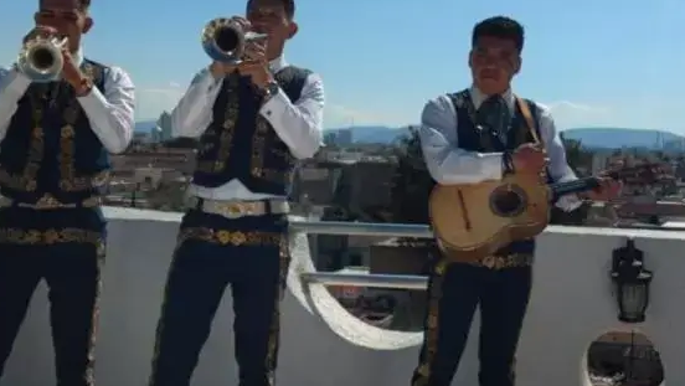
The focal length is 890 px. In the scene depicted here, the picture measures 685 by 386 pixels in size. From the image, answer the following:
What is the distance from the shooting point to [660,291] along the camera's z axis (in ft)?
11.7

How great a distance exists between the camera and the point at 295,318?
13.8ft

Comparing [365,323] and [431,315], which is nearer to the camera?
[431,315]

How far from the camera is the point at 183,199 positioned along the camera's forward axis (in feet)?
11.4

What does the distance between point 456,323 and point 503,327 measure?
19 centimetres

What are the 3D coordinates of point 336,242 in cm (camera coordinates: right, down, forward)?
(-17, 177, 3230)

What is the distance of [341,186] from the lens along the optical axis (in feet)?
137

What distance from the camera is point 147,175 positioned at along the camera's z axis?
1986cm

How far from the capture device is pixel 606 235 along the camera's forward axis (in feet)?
11.8

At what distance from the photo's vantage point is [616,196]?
3.19 metres

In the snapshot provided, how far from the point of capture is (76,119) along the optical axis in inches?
127

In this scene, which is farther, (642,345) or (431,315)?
(642,345)

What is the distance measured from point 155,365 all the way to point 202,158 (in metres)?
0.75

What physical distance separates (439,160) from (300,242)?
1.44 m

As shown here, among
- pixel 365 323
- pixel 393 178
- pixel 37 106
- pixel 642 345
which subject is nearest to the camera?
pixel 37 106

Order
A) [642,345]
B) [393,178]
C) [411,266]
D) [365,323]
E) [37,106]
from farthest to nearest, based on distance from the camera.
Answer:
1. [393,178]
2. [642,345]
3. [411,266]
4. [365,323]
5. [37,106]

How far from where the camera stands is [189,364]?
3.30 metres

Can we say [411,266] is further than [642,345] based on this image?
No

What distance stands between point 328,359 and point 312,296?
326 mm

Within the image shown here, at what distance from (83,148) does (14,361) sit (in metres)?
1.68

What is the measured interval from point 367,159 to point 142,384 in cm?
3549

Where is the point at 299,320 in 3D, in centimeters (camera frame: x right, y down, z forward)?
(-19, 59, 420)

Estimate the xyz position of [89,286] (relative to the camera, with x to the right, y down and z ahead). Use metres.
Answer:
(-0.90, 0.33, 3.34)
